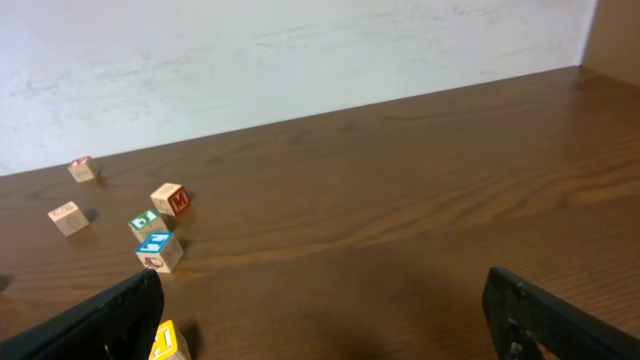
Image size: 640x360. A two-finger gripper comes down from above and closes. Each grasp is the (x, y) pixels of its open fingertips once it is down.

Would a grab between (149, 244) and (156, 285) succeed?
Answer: Yes

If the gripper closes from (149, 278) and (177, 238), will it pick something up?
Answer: Yes

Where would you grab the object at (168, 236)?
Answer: [[135, 262], [187, 261]]

